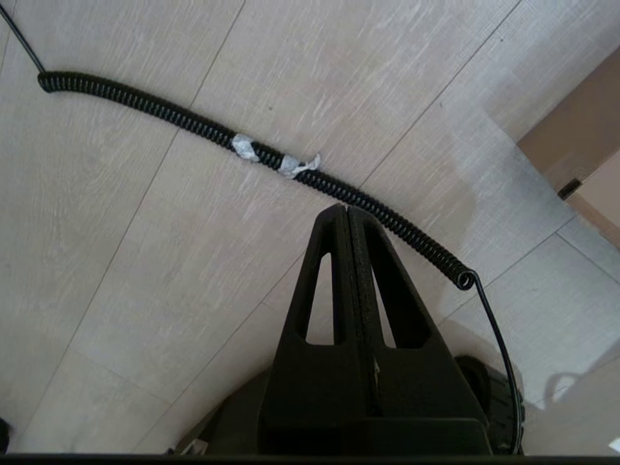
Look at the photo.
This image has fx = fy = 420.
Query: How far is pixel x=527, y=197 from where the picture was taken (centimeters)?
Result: About 43.2 centimeters from the camera.
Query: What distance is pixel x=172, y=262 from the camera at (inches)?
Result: Roughly 22.5 inches from the viewpoint.
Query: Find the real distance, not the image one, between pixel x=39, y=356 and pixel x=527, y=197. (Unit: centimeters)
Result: Around 81.5 centimeters.
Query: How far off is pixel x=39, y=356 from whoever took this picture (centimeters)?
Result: I'd estimate 73.8 centimeters.
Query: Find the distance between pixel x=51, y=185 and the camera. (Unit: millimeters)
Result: Roughly 544 millimeters.
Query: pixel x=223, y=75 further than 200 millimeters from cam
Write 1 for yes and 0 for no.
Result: 1
